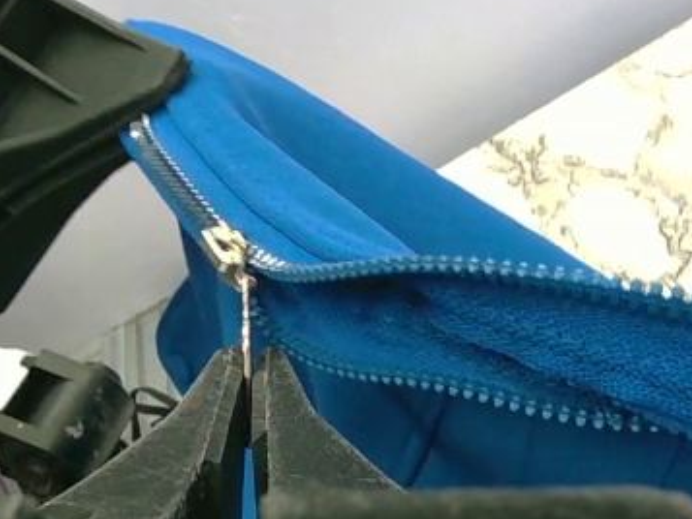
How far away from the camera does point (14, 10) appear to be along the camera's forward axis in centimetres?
22.3

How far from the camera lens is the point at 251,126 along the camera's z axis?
19.0cm

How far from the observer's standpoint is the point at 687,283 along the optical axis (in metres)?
0.491

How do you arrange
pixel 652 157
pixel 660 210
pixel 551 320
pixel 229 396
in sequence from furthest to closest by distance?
pixel 652 157
pixel 660 210
pixel 551 320
pixel 229 396

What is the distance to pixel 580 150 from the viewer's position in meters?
0.651

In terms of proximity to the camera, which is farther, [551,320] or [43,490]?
[43,490]

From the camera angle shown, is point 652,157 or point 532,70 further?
point 532,70

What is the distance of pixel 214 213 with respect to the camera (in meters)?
0.166

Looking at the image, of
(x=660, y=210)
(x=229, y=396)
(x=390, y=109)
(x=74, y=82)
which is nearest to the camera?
(x=229, y=396)

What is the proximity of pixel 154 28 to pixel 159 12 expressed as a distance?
47.5 cm

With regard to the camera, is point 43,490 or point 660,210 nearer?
point 43,490

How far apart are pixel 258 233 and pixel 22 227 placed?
10.9 cm

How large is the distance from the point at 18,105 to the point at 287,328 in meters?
0.124

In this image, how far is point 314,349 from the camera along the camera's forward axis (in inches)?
6.13

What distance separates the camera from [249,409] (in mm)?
114

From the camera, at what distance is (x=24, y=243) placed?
0.235m

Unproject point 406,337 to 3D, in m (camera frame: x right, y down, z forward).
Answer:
(0.012, 0.016, 0.152)

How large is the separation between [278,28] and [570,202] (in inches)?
11.72

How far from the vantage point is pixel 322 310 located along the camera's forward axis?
0.508 ft

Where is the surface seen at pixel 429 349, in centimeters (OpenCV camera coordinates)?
(1.6, 1.8, 15.1)

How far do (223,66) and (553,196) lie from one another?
0.460m

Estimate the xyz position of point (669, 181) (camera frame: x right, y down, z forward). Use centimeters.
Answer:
(23.4, -5.7, 57.2)

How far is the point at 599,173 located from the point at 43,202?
48.9 cm
